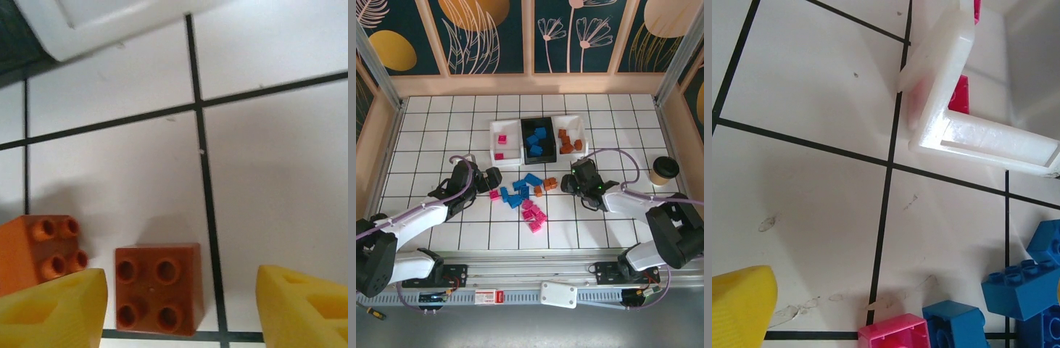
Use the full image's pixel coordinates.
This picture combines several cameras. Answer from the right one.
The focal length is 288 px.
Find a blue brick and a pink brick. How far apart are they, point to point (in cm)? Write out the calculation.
Blue brick: at (953, 326), depth ≈ 14.5 cm
Pink brick: at (895, 335), depth ≈ 14.6 cm
Offset across the image ≈ 3.0 cm
Depth offset = 14.6 − 14.5 = 0.1 cm
Total distance = √(offset across the image² + depth offset²) = √(3.0² + 0.1²) = 3.0 cm
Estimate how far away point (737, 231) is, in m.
0.14
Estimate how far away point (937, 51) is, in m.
0.15
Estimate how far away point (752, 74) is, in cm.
16.2
